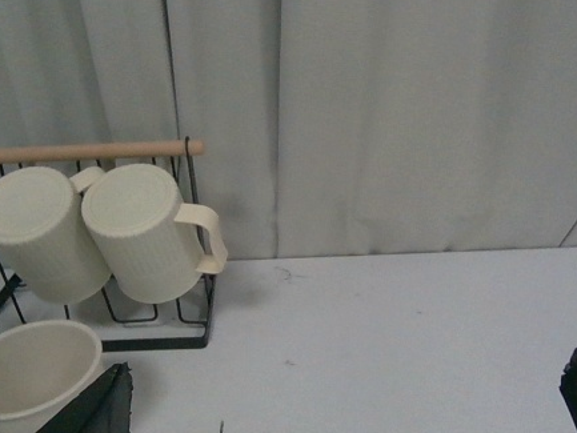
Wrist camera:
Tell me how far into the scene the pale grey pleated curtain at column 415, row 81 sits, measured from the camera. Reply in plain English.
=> The pale grey pleated curtain at column 415, row 81 is at a depth of 50.6 cm.
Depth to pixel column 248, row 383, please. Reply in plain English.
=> From where the picture was taken, pixel column 248, row 383 is about 44.6 cm away.
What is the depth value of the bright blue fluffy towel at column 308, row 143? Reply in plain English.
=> I can't spot any bright blue fluffy towel.
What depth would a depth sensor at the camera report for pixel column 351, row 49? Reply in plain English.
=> From the lens, pixel column 351, row 49 is about 48.3 cm away.
